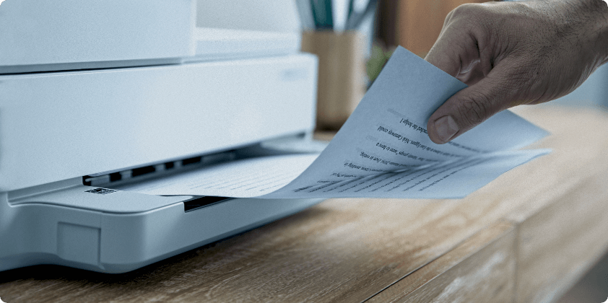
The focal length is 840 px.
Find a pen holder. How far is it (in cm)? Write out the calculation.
Position in the image: (337, 74)
Edges: (336, 32), (338, 128)
Size in the image = sqrt((338 - 336)^2 + (128 - 32)^2) = 96 px
Actual size: about 10.8 cm
Distance from the camera = focal length * actual size / size in the image = 840 * 10.8 / 96 = 94.5 cm
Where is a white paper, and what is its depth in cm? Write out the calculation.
Position in the image: (379, 148)
Edges: (122, 189), (544, 131)
Size in the image = sqrt((544 - 122)^2 + (189 - 131)^2) = 426 px
Actual size: about 24.4 cm
Distance from the camera = focal length * actual size / size in the image = 840 * 24.4 / 426 = 48.1 cm
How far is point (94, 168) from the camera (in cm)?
47.3
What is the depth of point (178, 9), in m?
0.514
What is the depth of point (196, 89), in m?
0.534
